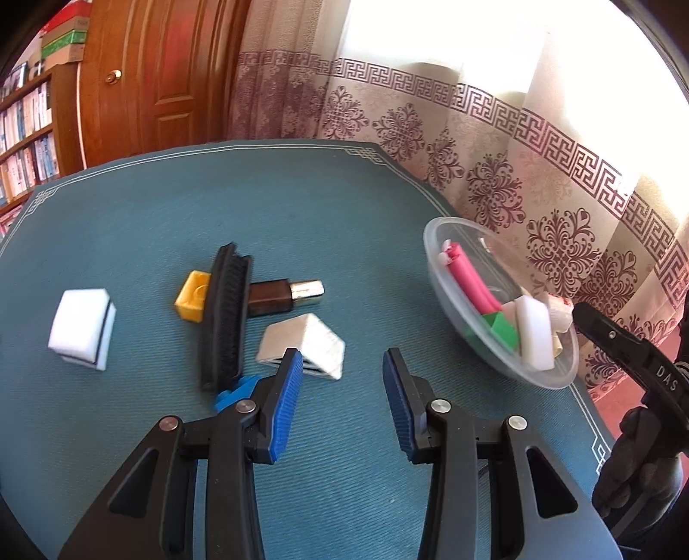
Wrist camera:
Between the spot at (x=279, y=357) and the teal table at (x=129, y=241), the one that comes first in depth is the spot at (x=279, y=357).
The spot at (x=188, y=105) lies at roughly 83.8 centimetres from the camera.
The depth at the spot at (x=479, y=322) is 16.8 centimetres.
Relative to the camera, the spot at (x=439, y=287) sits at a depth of 20.5 centimetres.
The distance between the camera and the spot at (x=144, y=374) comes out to 13.7 centimetres.
